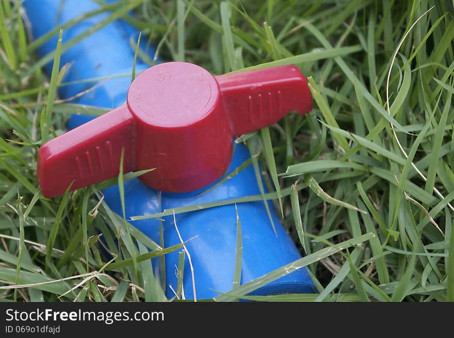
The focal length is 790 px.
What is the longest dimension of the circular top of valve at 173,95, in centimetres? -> Around 3.6 centimeters.
